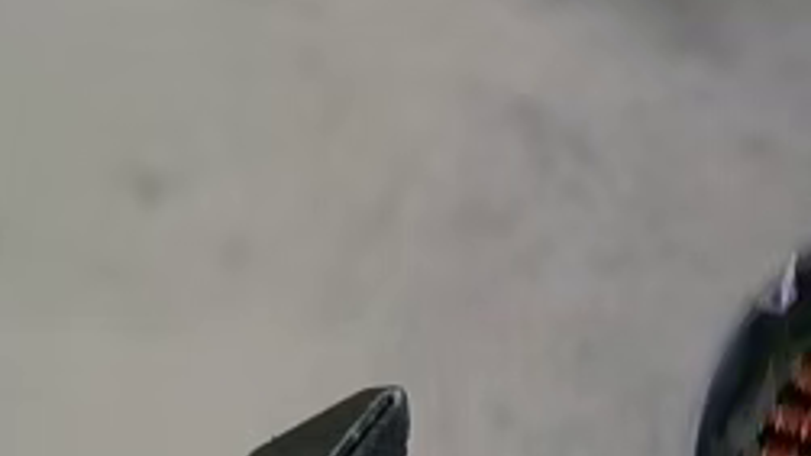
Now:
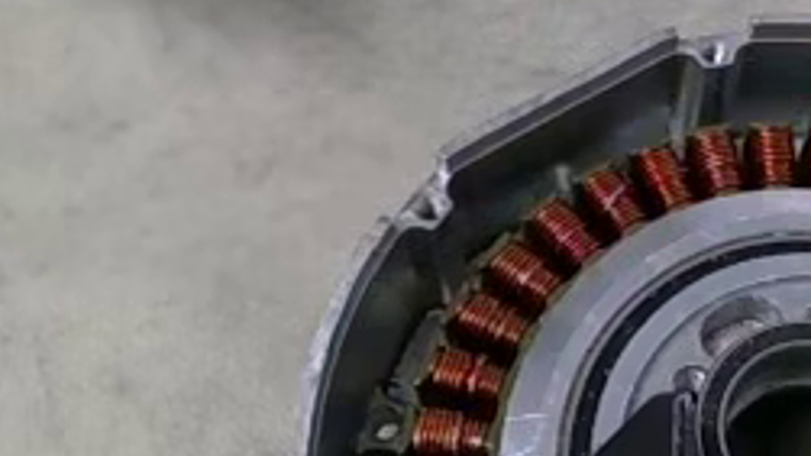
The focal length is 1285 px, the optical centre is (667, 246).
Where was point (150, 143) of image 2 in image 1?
[528, 236]
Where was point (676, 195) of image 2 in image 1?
out of view
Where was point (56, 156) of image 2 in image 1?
[456, 239]
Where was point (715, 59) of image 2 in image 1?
out of view
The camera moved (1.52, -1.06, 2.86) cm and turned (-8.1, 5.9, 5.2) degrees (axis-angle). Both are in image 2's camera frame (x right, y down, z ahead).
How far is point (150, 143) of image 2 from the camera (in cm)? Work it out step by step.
Match in image 1: (528, 236)
Lens distortion: small
Corrected for the turn = (528, 236) rotated by (8.1, -5.9, -5.2) degrees = (381, 70)
Shift in x = 381 - 150 = 231 px
Pixels from centre = 381 - 667 = -286 px
Depth = (focal length * move right - pixels from centre * move ahead) / shift = (1285 * 1.52 - (-286) * 2.86) / 231 = (1953.2 - (-817.96)) / 231 = 2771.16 / 231 = 12.0 cm
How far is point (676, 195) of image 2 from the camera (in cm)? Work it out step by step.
Match in image 1: out of view, so can't triangulate
Depth ~ 10.6 cm
